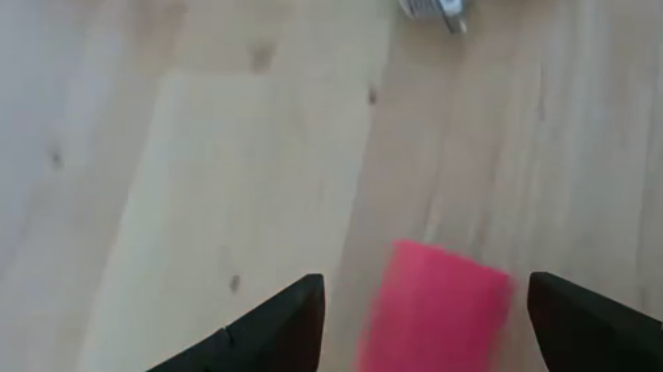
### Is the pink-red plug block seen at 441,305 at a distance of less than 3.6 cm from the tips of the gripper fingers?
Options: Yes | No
Yes

